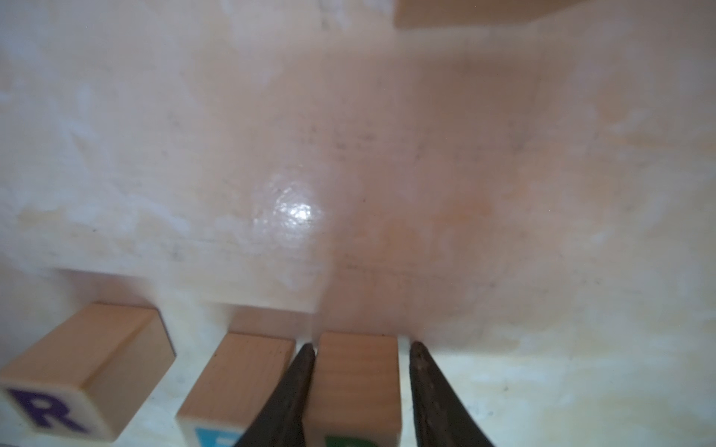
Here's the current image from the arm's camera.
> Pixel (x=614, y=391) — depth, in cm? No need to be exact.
10 cm, roughly.
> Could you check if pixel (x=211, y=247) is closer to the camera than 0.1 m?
Yes
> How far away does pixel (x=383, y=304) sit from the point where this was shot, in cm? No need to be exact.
Approximately 9 cm.
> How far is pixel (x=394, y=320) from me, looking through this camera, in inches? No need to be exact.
Its depth is about 4 in.
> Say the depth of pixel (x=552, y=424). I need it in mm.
Somewhere near 112 mm.
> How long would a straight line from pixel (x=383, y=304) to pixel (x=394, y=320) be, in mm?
About 8 mm.
